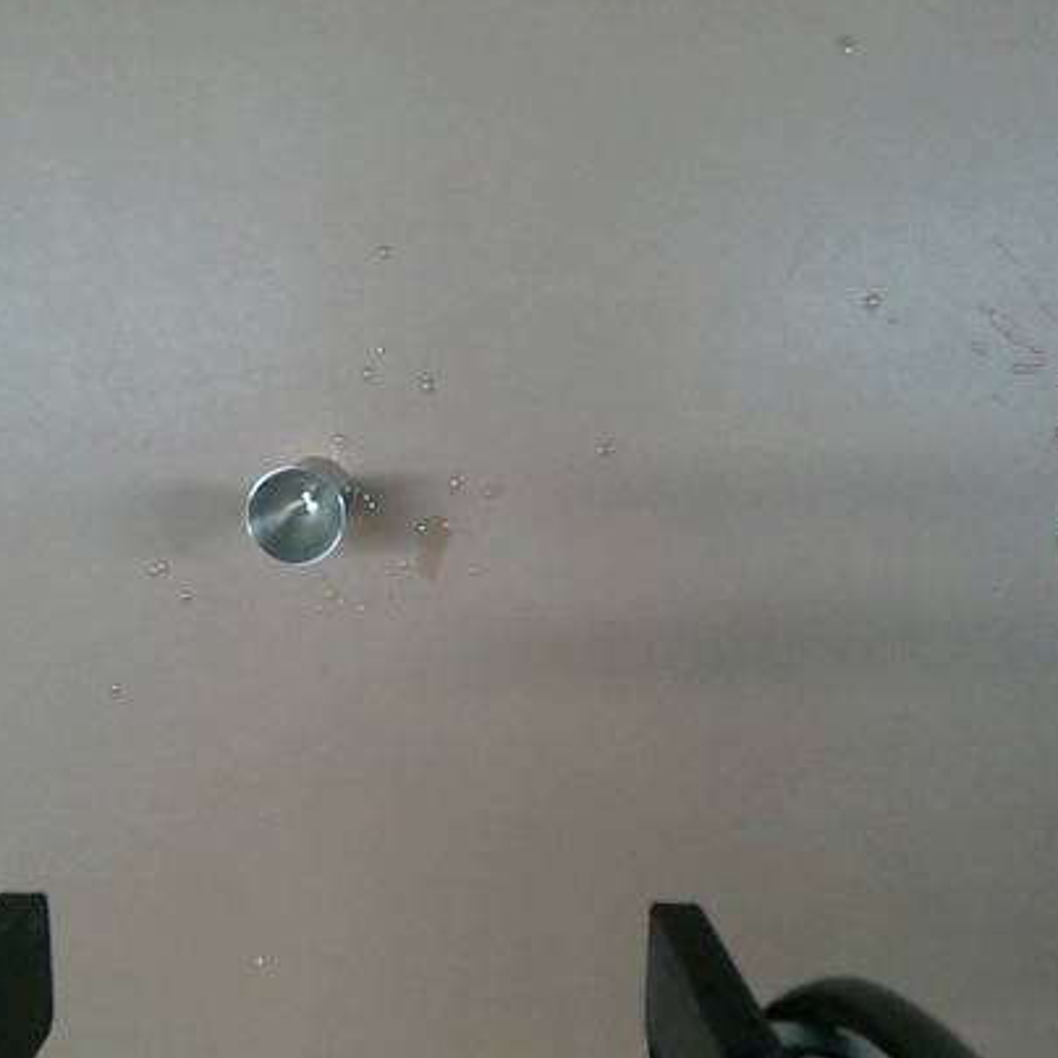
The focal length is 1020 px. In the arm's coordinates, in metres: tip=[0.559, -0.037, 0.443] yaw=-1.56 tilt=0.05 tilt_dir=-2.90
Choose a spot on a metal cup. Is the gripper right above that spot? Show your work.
Metal cup: at (297, 504)
Where the gripper would land: (389, 569)
Offset right in the picture ≈ -0.044 m
Offset up in the picture ≈ 0.047 m
Picture right, in the arm's axes = (cos(yaw), sin(yaw)) = (cos(-1.56), sin(-1.56)) = (0.011, -1.000)
Picture up, in the arm's axes = (-sin(yaw), cos(yaw)) = (1.000, 0.011)
Move = offset right * picture right + offset up * picture up = -0.044 * (0.011, -1.000) + 0.047 * (1.000, 0.011) = (0.047, 0.045) m
Target = tip + move = (0.559, -0.037) + (0.047, 0.045) = (0.606, 0.008) m
Distance to move = sqrt(0.047^2 + 0.045^2) = 0.065 m
Lined up (within 0.02 m)? 0.065 >= 0.02, so no
